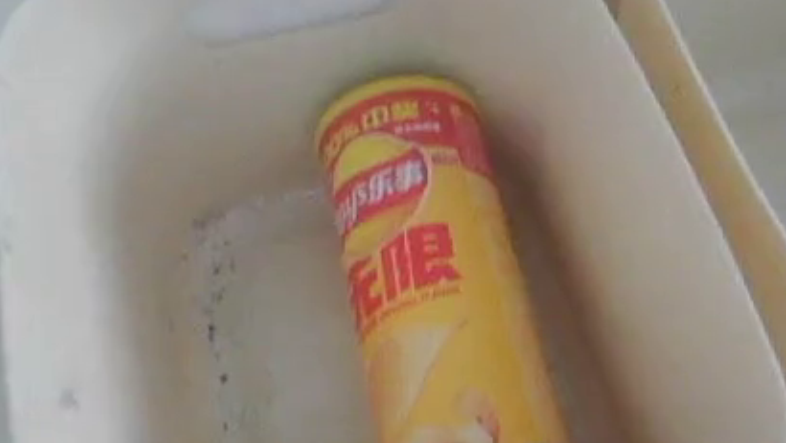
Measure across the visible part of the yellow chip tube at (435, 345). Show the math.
Actual size: about 6.4 cm
Edge pixels: (363, 360), (536, 326)
Apparent size = sqrt((536 - 363)^2 + (360 - 326)^2) = 176 px
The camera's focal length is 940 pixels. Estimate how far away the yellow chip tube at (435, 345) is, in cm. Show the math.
Distance from the camera = focal length * actual size / apparent size = 940 * 6.4 / 176 = 34.2 cm
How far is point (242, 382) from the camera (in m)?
0.390
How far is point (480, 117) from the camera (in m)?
0.392
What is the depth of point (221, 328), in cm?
40.1
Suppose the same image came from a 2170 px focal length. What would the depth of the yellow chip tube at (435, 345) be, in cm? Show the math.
Distance from the camera = focal length * actual size / apparent size = 2170 * 6.4 / 176 = 78.9 cm
